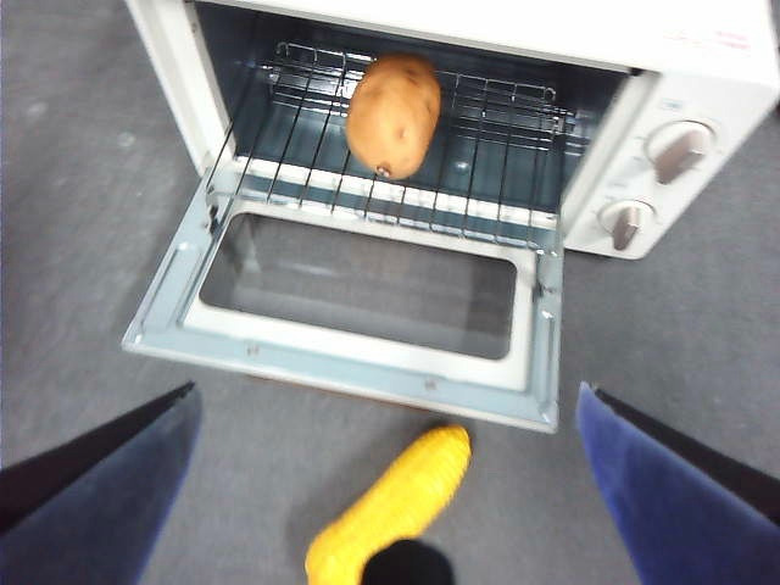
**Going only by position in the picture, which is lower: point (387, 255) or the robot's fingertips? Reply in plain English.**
In the picture, the robot's fingertips appear lower than point (387, 255).

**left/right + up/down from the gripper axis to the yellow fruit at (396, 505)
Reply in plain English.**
To line the gripper up with the yellow fruit at (396, 505) in its own frame, it should move 0.2 cm to the left and 16.6 cm down.

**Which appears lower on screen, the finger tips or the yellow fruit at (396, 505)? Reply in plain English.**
The yellow fruit at (396, 505) is lower in the picture.

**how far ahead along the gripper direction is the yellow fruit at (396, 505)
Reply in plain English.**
Along where the gripper points, the separation between its tips and the yellow fruit at (396, 505) is 14.5 cm.

